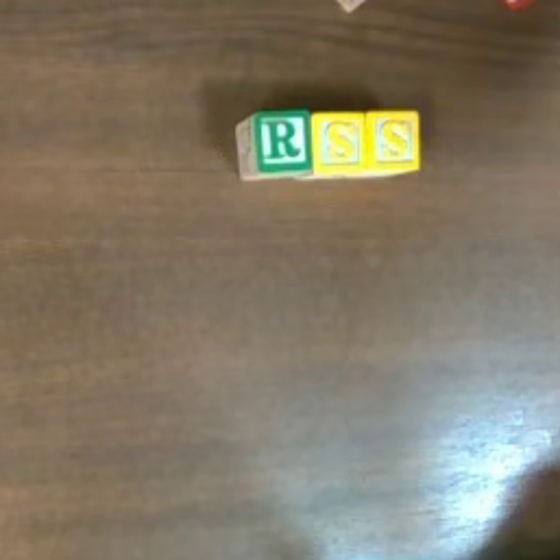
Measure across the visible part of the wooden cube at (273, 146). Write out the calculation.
Physical size ≈ 3.2 cm
Edges: (273, 112), (273, 177)
Apparent size = 177 - 112 = 65 px
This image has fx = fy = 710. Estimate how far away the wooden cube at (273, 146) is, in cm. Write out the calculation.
Depth = focal length × physical size / apparent size = 710 × 3.2 / 65 = 35.0 cm
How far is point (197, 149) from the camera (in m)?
0.376
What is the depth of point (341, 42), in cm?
38.9
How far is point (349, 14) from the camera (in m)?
0.388
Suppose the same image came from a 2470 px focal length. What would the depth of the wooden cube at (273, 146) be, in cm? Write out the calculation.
Depth = focal length × physical size / apparent size = 2470 × 3.2 / 65 = 121.6 cm
